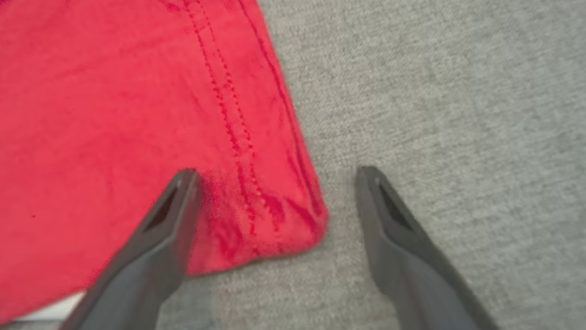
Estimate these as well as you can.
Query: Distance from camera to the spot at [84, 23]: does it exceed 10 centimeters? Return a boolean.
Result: true
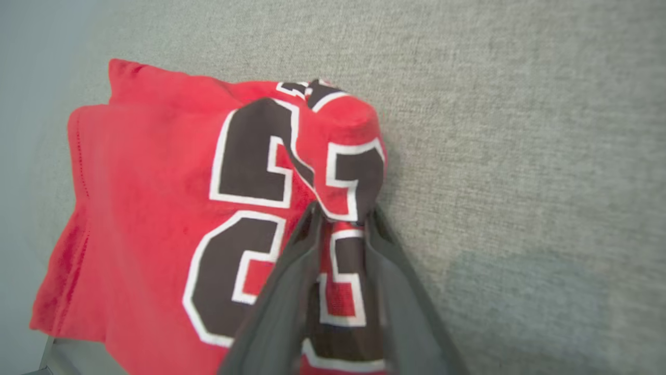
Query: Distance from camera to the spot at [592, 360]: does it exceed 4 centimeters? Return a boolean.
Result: true
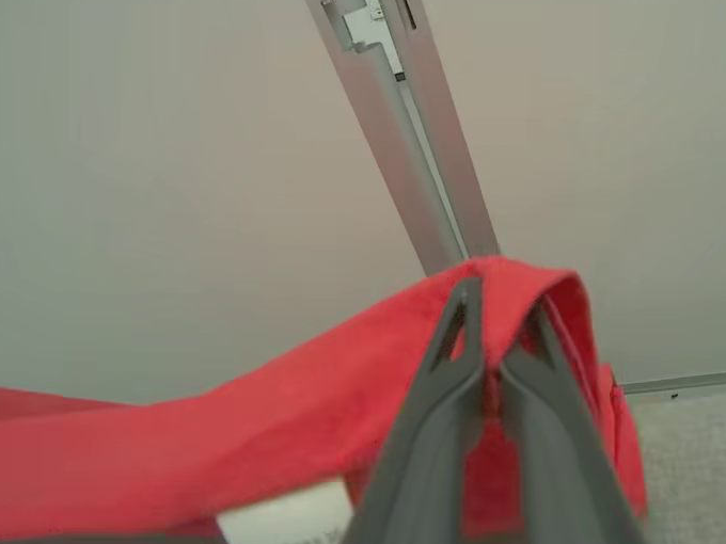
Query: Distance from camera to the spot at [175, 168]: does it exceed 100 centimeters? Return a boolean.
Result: false
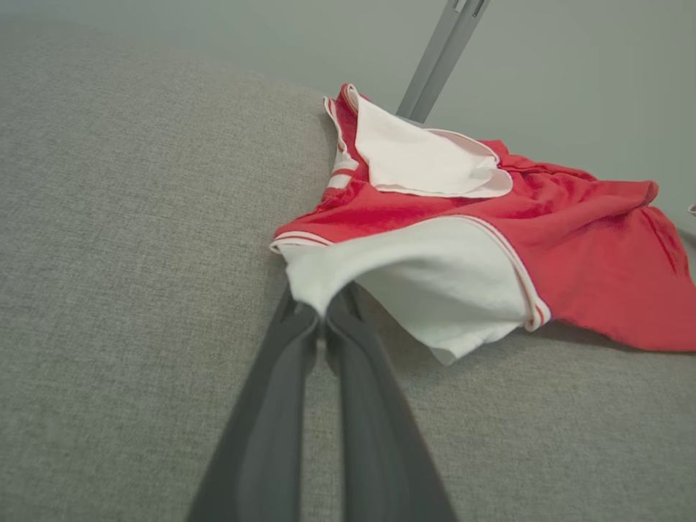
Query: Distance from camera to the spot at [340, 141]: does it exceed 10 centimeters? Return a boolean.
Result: true
